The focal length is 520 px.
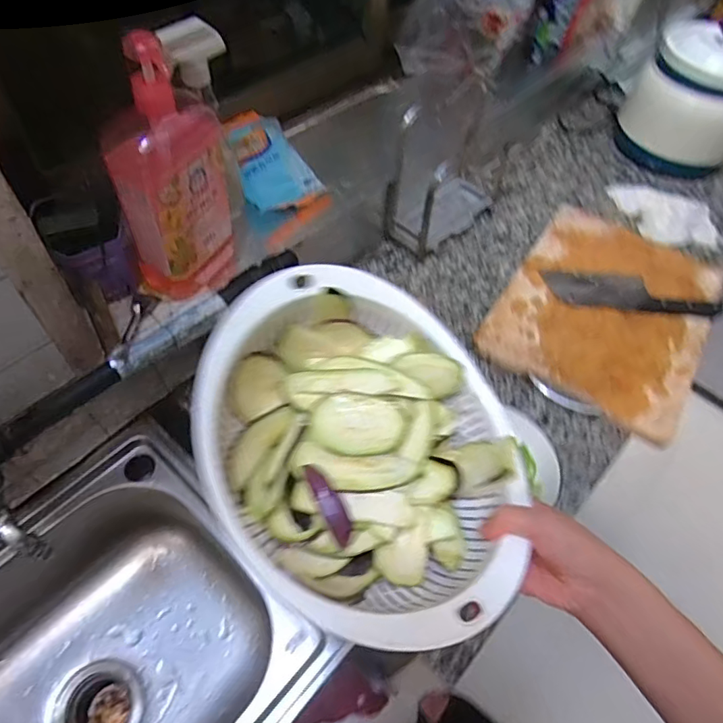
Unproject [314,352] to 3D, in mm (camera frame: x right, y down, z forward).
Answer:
(-40, -8, 445)

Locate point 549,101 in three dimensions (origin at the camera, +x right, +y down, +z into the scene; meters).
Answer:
(0.384, -0.532, 1.064)

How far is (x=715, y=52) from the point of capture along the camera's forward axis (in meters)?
0.916

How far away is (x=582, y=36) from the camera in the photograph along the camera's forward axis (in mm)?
1040

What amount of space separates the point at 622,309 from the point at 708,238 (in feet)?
0.838

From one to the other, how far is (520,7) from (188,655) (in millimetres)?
1064

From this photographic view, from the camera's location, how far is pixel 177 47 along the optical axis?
526 millimetres

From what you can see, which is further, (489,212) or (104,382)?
(489,212)

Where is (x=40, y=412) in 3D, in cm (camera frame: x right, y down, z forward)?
(-32.0, 5.0, 52.0)

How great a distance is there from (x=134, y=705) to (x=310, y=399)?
522 millimetres

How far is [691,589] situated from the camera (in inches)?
53.85

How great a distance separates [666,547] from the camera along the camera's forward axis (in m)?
1.382

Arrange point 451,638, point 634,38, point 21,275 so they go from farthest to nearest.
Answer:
point 634,38 > point 21,275 > point 451,638

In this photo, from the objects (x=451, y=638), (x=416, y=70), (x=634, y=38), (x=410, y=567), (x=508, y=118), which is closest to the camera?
(x=451, y=638)

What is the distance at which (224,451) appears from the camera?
37.8cm

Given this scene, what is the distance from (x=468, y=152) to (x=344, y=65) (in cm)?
25.0

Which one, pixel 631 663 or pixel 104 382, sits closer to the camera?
pixel 631 663

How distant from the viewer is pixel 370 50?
824mm

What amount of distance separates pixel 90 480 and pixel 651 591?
1.954 feet

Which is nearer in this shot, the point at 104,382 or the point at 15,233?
the point at 15,233

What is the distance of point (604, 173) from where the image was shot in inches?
39.95

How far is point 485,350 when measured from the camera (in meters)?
0.745

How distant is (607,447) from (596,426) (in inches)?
1.19
